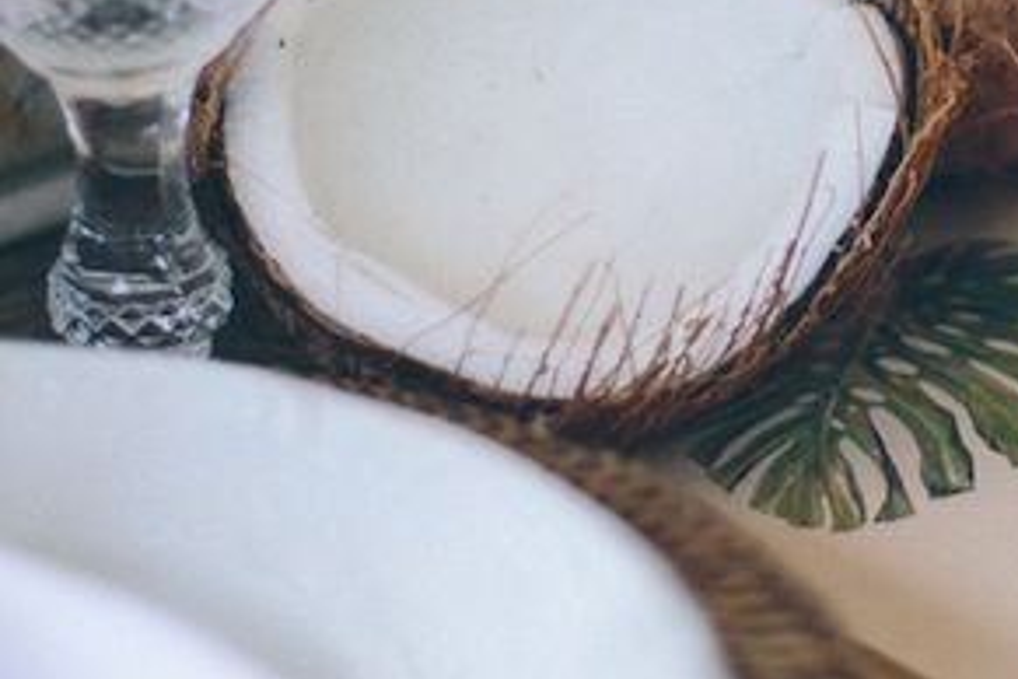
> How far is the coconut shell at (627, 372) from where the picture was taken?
About 86.4 centimetres.
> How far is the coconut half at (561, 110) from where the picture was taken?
About 90.2 centimetres.
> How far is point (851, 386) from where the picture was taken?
About 90.2 centimetres.
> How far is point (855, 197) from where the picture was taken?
About 87.9 centimetres.
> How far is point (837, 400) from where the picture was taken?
About 89.7 centimetres.
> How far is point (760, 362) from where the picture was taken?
About 87.8 centimetres.
